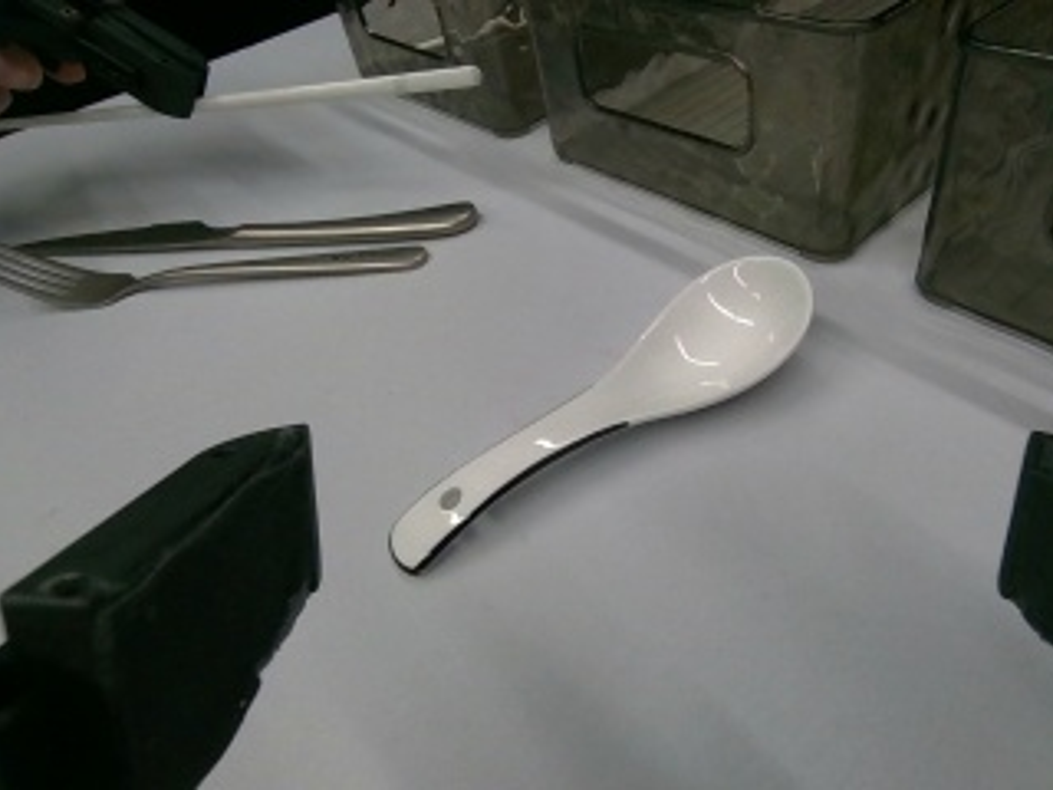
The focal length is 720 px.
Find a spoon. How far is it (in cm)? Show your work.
Pixel: (722, 337)
Edge pixels: (392, 554), (805, 279)
Apparent span = sqrt((805 - 392)^2 + (554 - 279)^2) = 496 px
Real span ≈ 13.5 cm
Depth = focal length * real span / apparent span = 720 * 13.5 / 496 = 19.6 cm
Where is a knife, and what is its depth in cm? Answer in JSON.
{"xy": [442, 222], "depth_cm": 29.0}
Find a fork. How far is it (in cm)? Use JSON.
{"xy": [70, 288], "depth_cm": 30.2}
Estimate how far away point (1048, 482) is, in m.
0.08
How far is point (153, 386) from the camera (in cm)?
25.3
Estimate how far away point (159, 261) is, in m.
0.31
